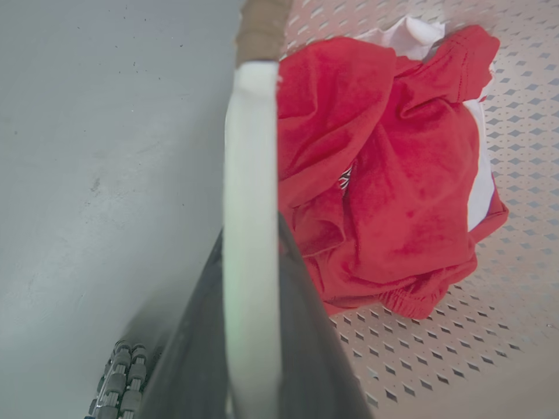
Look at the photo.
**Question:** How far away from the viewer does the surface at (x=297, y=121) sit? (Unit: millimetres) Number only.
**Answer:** 204

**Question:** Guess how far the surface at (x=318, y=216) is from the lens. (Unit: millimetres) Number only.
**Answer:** 208

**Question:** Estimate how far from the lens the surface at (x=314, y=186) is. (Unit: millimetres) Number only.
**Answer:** 203

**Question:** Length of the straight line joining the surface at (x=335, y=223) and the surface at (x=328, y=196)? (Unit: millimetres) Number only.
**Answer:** 20

